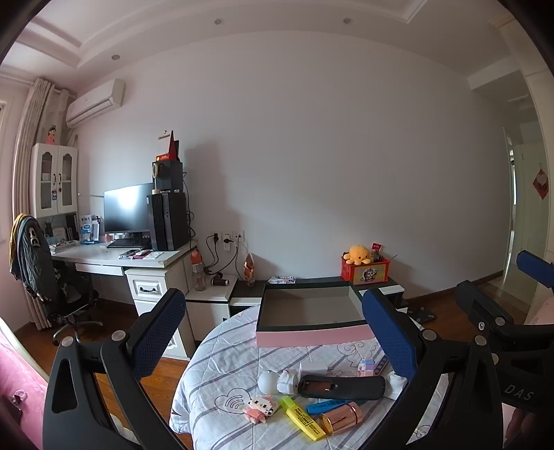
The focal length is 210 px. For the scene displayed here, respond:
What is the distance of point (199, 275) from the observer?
4.305 ft

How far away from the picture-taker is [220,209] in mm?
1532

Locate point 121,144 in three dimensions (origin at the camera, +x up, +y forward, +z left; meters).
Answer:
(0.748, 1.462, 1.355)

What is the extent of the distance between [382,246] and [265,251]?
37.13 inches

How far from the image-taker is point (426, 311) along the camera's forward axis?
1434 mm

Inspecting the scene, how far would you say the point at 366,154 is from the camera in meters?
1.463

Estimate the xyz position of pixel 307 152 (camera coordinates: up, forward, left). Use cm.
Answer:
(54.8, 147.0, -26.2)

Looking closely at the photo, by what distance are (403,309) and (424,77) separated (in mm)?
2190

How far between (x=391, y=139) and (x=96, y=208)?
273.3 centimetres

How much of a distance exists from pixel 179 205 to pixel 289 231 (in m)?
0.799

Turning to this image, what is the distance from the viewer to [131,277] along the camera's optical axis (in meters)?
1.035

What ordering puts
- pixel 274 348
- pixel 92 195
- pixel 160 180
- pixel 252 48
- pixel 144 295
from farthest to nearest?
pixel 92 195 → pixel 252 48 → pixel 160 180 → pixel 144 295 → pixel 274 348

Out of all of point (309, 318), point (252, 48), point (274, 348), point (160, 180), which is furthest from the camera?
point (252, 48)

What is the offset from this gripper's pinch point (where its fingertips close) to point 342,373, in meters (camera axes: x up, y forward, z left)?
(-0.247, 0.195, -0.136)

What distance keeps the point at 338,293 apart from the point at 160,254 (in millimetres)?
1027

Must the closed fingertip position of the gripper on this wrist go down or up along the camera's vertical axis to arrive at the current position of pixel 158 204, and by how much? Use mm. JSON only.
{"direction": "up", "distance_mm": 178}

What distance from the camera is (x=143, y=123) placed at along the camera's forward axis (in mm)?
1438

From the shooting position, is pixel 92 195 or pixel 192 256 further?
pixel 92 195

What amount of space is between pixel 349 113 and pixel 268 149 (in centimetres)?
71.9

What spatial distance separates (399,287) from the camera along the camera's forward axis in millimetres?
1257

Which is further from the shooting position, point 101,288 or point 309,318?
point 101,288

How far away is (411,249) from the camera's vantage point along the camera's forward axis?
1.559m

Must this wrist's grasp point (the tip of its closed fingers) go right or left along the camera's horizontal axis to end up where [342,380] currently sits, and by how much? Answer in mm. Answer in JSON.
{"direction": "right", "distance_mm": 119}

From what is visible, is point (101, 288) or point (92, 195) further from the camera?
point (101, 288)

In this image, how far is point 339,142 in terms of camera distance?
57.28 inches

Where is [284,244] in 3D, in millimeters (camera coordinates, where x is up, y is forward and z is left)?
(-122, 1562, -92)

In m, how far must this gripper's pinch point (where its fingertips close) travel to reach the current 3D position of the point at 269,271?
1.492
